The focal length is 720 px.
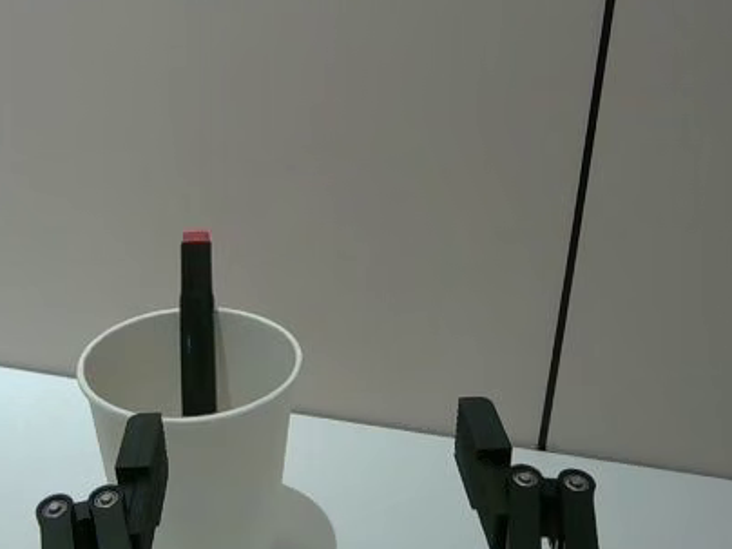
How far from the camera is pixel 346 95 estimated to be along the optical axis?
0.37 metres

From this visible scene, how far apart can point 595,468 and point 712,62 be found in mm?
222

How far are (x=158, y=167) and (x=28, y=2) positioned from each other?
0.12 meters

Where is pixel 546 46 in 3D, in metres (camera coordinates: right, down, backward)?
(0.086, -0.110, -0.344)

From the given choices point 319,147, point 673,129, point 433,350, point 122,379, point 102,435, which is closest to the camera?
point 102,435

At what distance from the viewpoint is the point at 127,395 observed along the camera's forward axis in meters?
0.30

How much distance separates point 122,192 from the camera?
40.9 centimetres

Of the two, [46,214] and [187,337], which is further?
[46,214]

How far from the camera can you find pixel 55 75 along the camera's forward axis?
1.267ft

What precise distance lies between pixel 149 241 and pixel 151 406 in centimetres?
13.6

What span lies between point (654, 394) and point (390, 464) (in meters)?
0.15

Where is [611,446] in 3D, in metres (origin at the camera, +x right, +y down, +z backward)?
(0.136, 0.096, -0.423)

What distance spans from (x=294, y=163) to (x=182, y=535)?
0.20 m

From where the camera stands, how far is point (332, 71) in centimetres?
36.3

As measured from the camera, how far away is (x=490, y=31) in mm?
345

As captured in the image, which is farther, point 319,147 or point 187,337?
point 319,147

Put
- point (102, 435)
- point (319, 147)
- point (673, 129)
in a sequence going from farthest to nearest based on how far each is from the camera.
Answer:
point (319, 147), point (673, 129), point (102, 435)

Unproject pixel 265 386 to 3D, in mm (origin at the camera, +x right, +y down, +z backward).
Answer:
(-44, 49, -314)

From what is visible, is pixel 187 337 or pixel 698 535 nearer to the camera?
pixel 187 337

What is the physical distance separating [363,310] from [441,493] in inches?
4.15

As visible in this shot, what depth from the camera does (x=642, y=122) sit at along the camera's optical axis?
1.152ft

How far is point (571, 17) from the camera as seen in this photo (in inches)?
13.27

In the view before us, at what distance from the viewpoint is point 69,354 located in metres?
0.46
